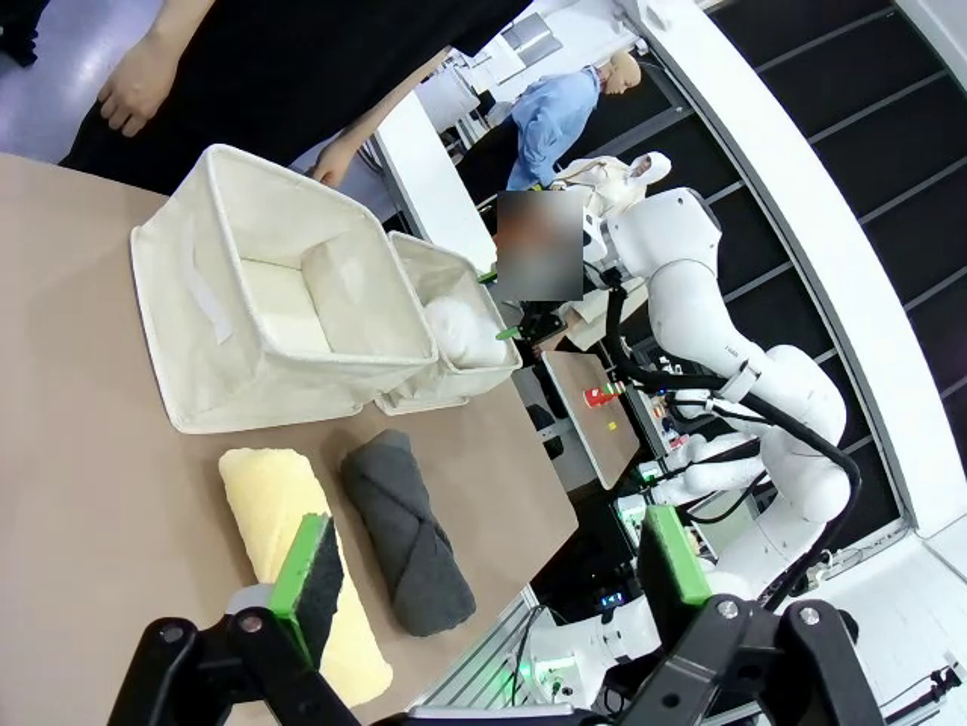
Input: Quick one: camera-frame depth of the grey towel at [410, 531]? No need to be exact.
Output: 52 cm.
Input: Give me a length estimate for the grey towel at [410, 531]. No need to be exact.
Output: 21 cm.
